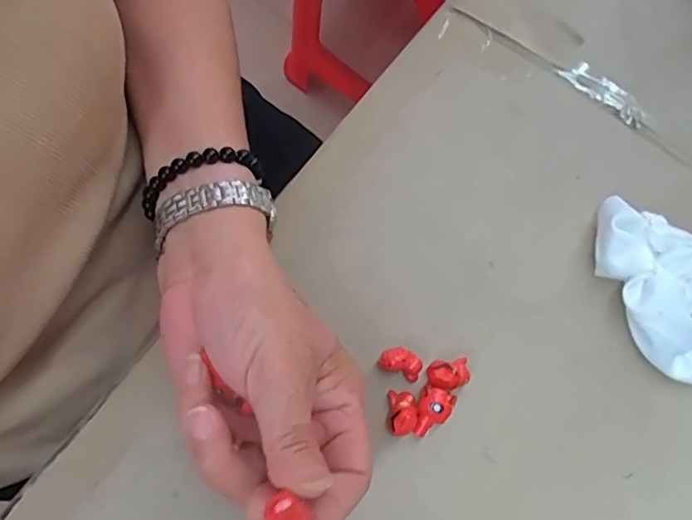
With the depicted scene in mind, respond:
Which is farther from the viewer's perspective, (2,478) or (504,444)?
(2,478)

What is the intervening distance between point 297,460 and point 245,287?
0.237 feet

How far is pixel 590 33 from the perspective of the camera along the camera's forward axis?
1.029 ft

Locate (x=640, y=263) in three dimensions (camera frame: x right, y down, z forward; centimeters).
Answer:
(14.1, 0.2, 26.2)

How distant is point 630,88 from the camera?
0.304 m

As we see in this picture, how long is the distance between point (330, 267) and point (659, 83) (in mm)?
209

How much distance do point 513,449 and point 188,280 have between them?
6.91 inches

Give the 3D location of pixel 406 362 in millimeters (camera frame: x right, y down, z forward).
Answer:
(30, 50, 267)

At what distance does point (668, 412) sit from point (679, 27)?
216 mm

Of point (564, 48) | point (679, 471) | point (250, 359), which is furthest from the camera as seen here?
point (564, 48)

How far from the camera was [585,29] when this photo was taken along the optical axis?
314mm

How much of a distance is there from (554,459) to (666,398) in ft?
0.203

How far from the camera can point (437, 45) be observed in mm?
322

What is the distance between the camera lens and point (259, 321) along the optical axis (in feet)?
0.728

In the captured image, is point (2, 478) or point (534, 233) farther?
point (2, 478)

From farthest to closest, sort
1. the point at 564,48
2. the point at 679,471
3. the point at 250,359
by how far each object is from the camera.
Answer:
the point at 564,48 > the point at 679,471 > the point at 250,359

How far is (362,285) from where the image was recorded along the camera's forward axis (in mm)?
284

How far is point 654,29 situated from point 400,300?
0.217m

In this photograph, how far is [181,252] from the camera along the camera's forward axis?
0.256 meters

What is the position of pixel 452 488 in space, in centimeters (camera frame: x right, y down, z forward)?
(5.2, 11.1, 26.6)

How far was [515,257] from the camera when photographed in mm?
288

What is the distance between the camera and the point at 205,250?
0.815 feet
